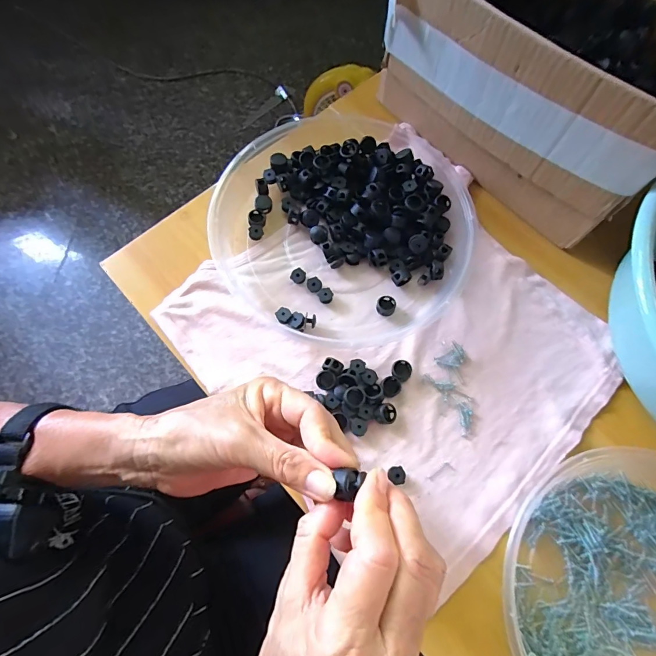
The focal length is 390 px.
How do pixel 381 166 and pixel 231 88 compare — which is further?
pixel 231 88

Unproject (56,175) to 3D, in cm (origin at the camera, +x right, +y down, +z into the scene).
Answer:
(-69.3, -38.8, 99.0)

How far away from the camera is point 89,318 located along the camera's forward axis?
0.888m

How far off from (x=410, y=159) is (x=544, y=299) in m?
0.184

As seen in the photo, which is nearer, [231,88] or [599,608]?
[599,608]

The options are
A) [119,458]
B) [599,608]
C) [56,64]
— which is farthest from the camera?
[56,64]

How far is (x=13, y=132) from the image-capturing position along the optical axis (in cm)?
99.7

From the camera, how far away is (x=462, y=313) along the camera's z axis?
35.6cm

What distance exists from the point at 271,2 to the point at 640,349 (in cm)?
140.4

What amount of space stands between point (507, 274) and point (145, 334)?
2.548ft

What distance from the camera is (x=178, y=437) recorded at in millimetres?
223

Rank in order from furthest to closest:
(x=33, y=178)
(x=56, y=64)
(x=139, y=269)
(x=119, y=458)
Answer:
(x=56, y=64), (x=33, y=178), (x=139, y=269), (x=119, y=458)

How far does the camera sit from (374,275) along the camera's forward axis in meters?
0.370

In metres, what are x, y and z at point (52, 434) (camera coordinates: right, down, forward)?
(-0.181, 0.070, 0.255)

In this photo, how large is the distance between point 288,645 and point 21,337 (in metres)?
0.969

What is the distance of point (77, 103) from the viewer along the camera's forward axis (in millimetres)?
1056

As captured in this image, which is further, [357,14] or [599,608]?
[357,14]

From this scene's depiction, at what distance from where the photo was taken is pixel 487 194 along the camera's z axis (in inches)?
15.82

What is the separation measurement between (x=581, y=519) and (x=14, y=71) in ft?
4.804

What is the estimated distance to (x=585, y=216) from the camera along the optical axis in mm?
340

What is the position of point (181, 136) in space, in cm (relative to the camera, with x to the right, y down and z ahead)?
(-40.7, -53.3, 108.2)

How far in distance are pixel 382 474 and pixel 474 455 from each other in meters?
0.151

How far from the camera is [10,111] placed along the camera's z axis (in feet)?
3.350
